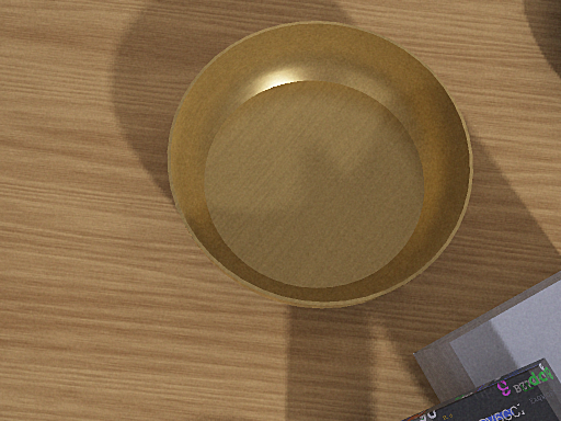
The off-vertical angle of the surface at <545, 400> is 48°.
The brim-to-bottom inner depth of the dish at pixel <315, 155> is 0.036 meters.
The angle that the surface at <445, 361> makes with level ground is 90°.
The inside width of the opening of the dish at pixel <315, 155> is 0.143 meters.
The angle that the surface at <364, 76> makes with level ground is 55°.
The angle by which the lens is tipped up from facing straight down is 18°.
